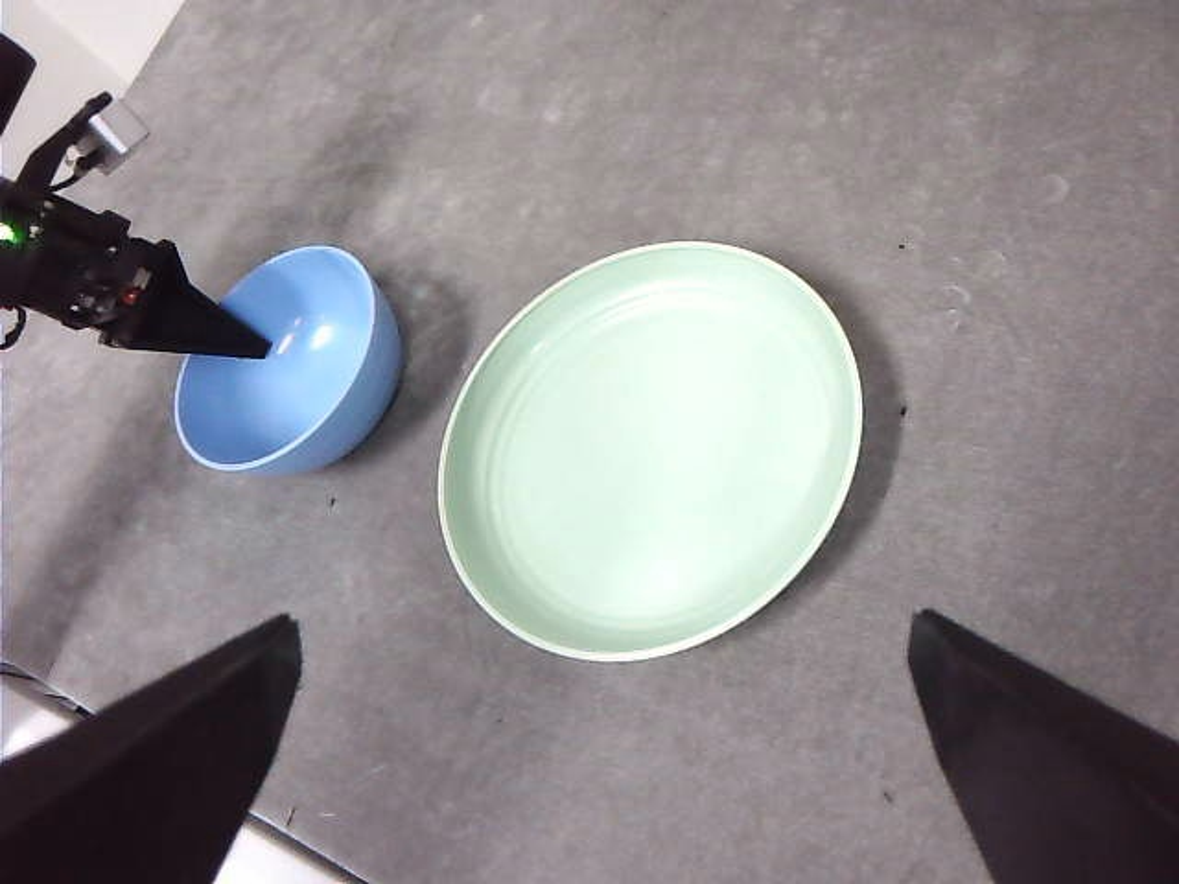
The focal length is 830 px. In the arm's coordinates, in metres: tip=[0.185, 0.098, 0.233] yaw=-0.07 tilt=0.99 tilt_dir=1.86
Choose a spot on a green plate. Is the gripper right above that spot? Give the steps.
Green plate: at (653, 441)
Where the gripper would land: (889, 807)
Error right in the image ≈ -0.078 m
Error up in the image ≈ 0.157 m
Image right, in the arm's axes = (cos(yaw), sin(yaw)) = (cos(-0.07), sin(-0.07)) = (0.998, -0.070)
Image up, in the arm's axes = (-sin(yaw), cos(yaw)) = (0.070, 0.998)
Move = error right × image right + error up × image up = -0.078 × (0.998, -0.070) + 0.157 × (0.070, 0.998) = (-0.067, 0.162) m
New position = tip + move = (0.185, 0.098) + (-0.067, 0.162) = (0.118, 0.260) m
Distance to move = √((-0.067)² + 0.162²) = 0.175 m
Lined up (within 0.02 m)? 0.175 ≥ 0.02, so no
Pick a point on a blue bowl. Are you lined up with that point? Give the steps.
Blue bowl: at (284, 413)
Where the gripper would land: (889, 807)
Error right in the image ≈ -0.310 m
Error up in the image ≈ 0.226 m
Image right, in the arm's axes = (cos(yaw), sin(yaw)) = (cos(-0.07), sin(-0.07)) = (0.998, -0.070)
Image up, in the arm's axes = (-sin(yaw), cos(yaw)) = (0.070, 0.998)
Move = error right × image right + error up × image up = -0.310 × (0.998, -0.070) + 0.226 × (0.070, 0.998) = (-0.294, 0.247) m
New position = tip + move = (0.185, 0.098) + (-0.294, 0.247) = (-0.109, 0.345) m
Distance to move = √((-0.294)² + 0.247²) = 0.384 m
Lined up (within 0.02 m)? 0.384 ≥ 0.02, so no
